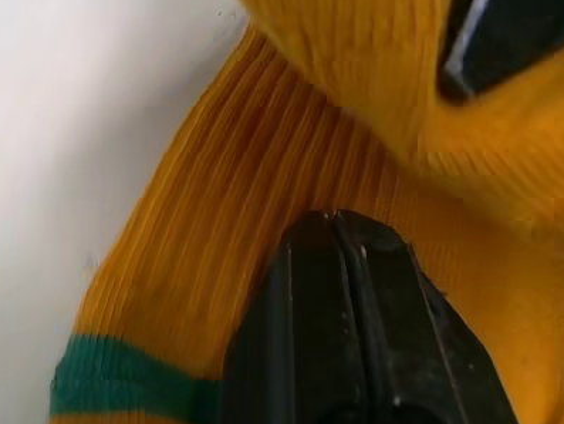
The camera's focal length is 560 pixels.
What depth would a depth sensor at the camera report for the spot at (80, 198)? 10.3 centimeters.
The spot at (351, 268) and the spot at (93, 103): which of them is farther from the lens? The spot at (93, 103).
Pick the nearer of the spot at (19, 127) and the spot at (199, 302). The spot at (199, 302).
